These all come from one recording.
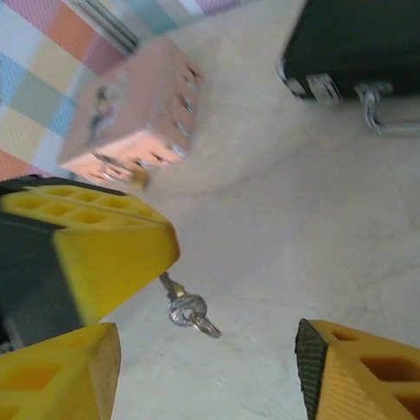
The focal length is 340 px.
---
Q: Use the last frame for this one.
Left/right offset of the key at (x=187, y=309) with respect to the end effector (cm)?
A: Left by 0.8 cm
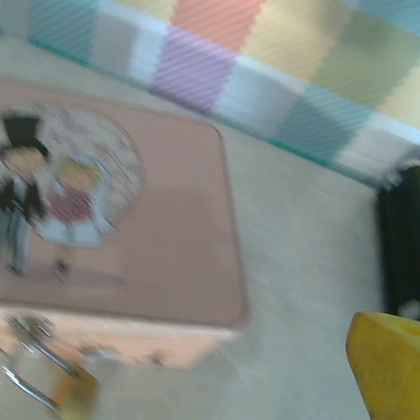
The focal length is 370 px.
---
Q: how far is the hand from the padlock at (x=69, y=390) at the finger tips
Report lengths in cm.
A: 16.0 cm
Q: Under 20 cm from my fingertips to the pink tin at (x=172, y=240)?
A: Yes
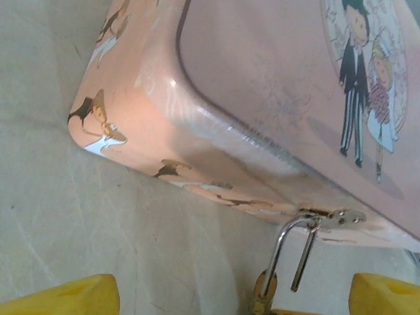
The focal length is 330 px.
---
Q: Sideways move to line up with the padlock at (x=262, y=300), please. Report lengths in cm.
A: Right by 1.8 cm
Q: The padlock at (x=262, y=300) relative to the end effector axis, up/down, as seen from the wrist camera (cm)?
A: Down by 8.4 cm
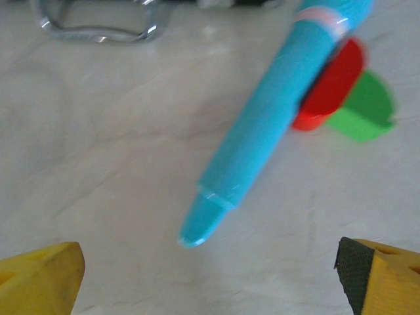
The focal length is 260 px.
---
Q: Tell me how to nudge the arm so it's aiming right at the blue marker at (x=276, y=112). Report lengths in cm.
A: Right by 4.2 cm / up by 2.7 cm
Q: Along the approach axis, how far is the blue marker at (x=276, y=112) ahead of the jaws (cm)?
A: 9.1 cm
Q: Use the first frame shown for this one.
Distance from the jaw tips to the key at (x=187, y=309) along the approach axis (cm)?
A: 3.4 cm
